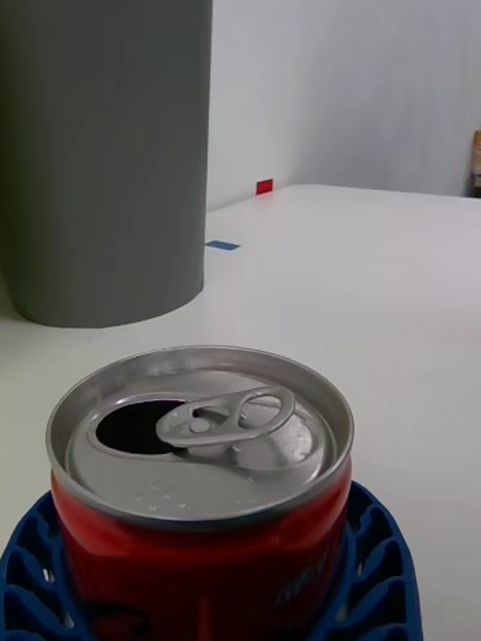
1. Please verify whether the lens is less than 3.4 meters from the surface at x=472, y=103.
yes
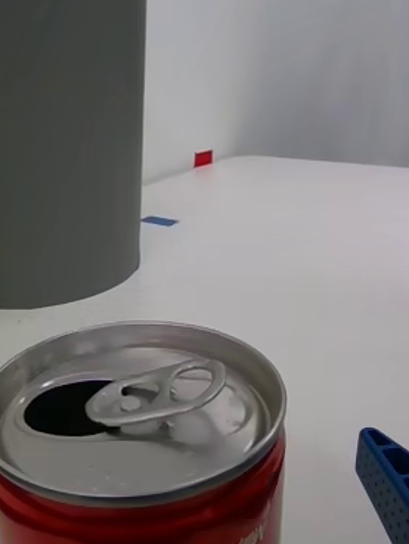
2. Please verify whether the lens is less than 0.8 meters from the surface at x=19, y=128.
yes
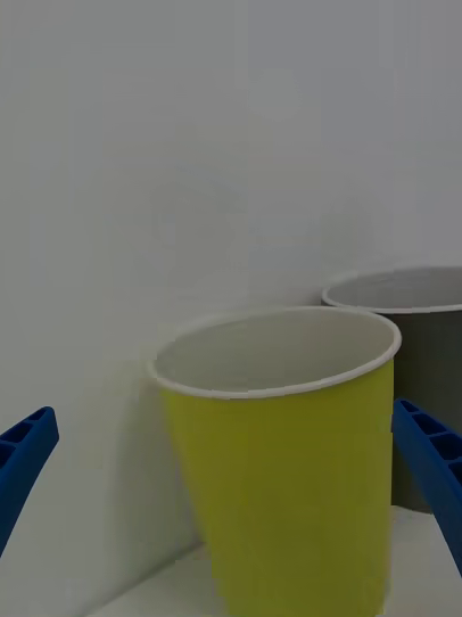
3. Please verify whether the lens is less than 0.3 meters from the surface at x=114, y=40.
no
